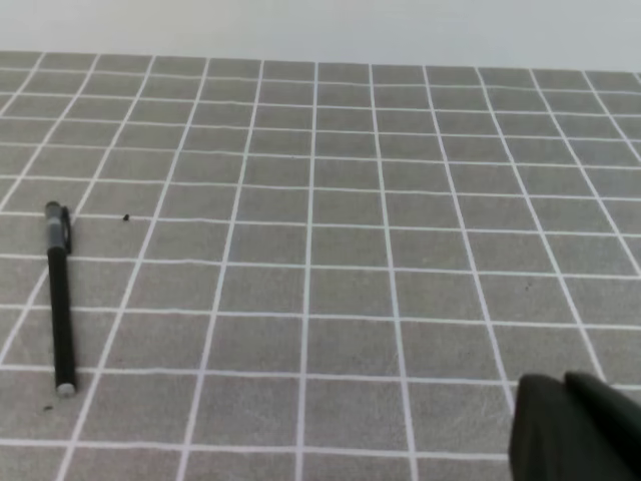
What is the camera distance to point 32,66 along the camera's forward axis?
529 mm

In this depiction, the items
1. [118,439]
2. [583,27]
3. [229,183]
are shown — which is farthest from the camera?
[583,27]

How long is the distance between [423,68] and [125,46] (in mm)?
277

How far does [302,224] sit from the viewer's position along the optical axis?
400mm

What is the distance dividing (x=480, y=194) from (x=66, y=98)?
1.094ft

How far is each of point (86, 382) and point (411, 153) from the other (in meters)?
0.296

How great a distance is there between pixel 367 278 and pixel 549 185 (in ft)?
0.598

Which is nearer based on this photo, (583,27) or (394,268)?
(394,268)

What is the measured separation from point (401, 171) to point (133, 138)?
0.202 meters

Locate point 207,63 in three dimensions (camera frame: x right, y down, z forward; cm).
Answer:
(-9.3, -17.8, 56.0)

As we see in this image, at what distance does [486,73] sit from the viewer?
0.586 m

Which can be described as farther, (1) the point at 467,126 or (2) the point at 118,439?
(1) the point at 467,126

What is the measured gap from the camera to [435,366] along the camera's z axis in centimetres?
32.0

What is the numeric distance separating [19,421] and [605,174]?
433 mm

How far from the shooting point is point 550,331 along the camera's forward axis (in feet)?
1.130

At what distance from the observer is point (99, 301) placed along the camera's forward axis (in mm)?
335

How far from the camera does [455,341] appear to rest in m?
0.334

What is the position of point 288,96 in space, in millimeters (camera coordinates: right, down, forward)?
(-18, -140, 529)

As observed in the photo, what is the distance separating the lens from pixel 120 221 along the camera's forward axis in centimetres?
38.7

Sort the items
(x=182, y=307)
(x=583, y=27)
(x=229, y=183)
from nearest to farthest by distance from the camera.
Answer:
(x=182, y=307), (x=229, y=183), (x=583, y=27)

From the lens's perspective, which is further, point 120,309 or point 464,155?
point 464,155

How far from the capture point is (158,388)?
0.296 metres

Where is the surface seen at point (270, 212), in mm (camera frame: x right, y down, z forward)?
(-26, -31, 408)
